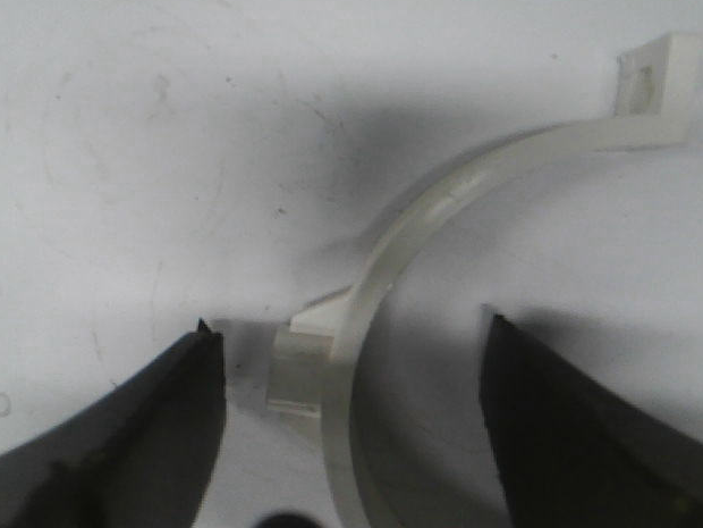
Pixel <572, 26> is at a depth of 12.1 centimeters.
Of pixel <344, 38> and pixel <560, 371>, the more distant from the viewpoint is pixel <344, 38>.
Pixel <695, 426> is at a depth of 13.1 centimeters.
The photo places pixel <255, 147> at a depth of 12.7 centimeters.
Pixel <660, 67> lies at roughly 10.8 centimeters from the camera.
